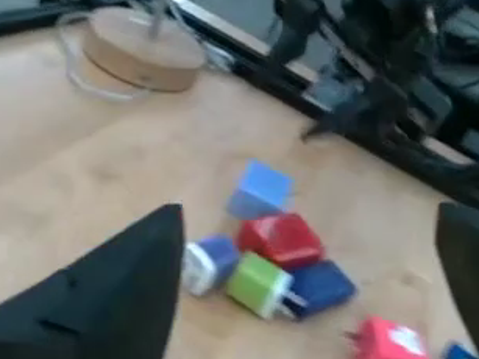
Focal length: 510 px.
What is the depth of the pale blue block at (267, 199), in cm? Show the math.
Real size ≈ 4.6 cm
Edges: (237, 184), (286, 208)
Size in the image = √((286 − 237)² + (208 − 184)²) = 55 px
Depth = focal length × real size ÷ size in the image = 510 × 4.6 ÷ 55 = 42.7 cm
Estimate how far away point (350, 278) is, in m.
0.40
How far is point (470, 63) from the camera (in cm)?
98.3
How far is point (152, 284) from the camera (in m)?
0.09
